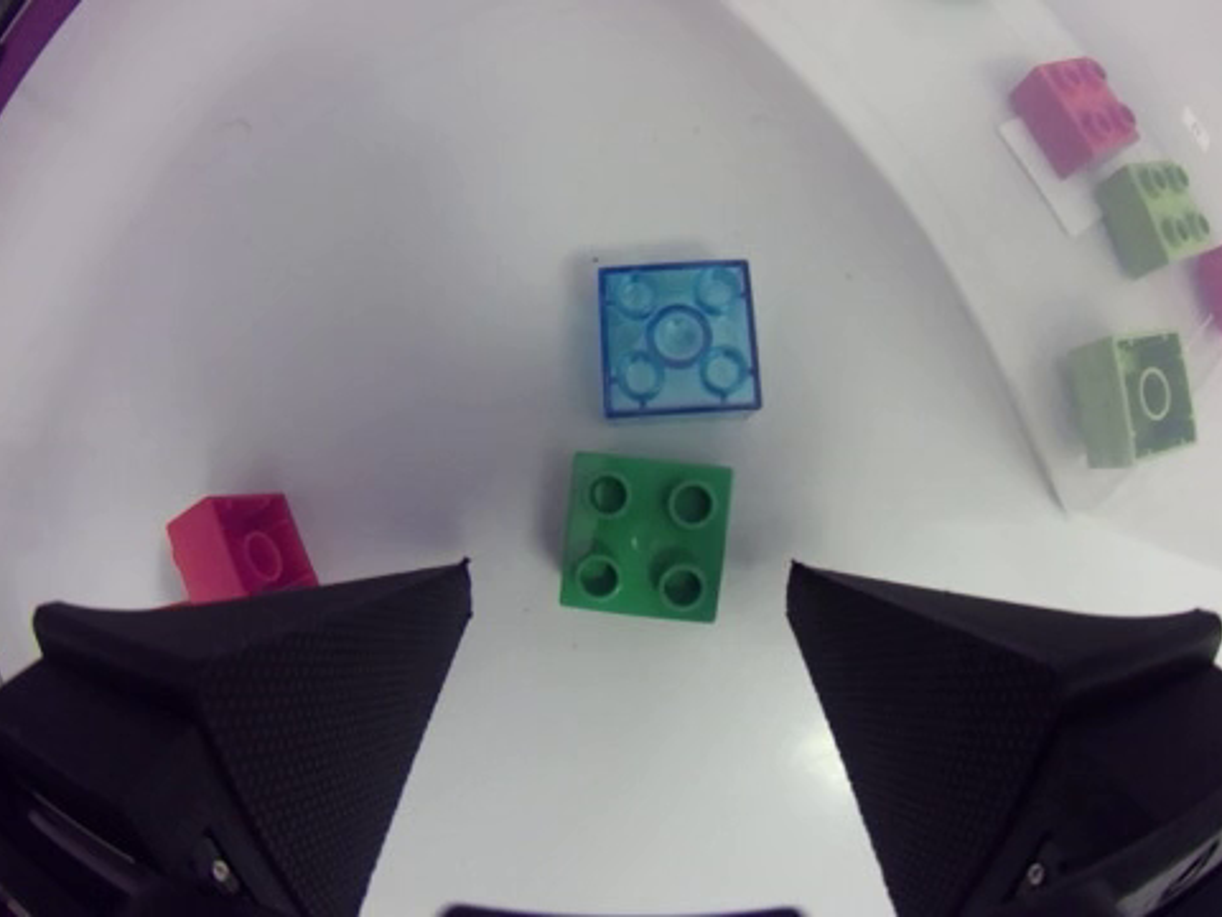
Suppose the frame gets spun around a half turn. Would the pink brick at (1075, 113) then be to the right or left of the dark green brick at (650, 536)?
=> Left
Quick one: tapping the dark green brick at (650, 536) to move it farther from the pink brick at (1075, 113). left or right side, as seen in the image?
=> Right
